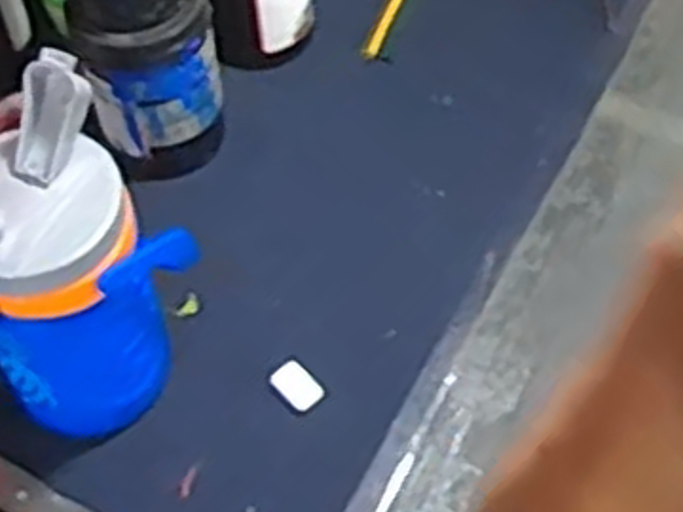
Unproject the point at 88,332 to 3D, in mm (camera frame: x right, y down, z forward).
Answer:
(-168, 51, 803)

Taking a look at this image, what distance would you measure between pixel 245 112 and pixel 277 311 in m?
0.21

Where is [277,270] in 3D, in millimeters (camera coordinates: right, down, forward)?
(-54, 12, 1026)

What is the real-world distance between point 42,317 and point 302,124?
0.37 metres

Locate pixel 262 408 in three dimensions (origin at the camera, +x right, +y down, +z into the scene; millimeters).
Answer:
(-59, 114, 900)

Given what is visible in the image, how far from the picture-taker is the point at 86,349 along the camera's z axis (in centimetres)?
81.5

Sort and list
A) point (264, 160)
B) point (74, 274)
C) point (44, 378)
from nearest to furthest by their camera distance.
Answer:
point (74, 274)
point (44, 378)
point (264, 160)

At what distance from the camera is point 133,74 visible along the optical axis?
2.993 ft

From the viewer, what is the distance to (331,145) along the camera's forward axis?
1060 mm

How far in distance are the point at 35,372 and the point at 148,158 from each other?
25.8 centimetres

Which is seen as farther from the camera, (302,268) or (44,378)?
(302,268)

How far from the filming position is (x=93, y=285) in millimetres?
750

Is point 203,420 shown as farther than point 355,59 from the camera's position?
No

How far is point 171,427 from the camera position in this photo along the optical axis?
0.90m

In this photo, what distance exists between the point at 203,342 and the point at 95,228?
218 mm

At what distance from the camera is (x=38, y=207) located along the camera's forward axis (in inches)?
28.90

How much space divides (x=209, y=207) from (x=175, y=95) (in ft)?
0.39

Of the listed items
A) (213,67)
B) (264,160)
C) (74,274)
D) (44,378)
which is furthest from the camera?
(264,160)

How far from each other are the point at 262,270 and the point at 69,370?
0.24 metres

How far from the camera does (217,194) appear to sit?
1029 millimetres

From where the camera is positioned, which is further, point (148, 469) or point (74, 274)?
point (148, 469)

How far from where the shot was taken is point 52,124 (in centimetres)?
73.9

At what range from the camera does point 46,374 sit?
0.82 metres
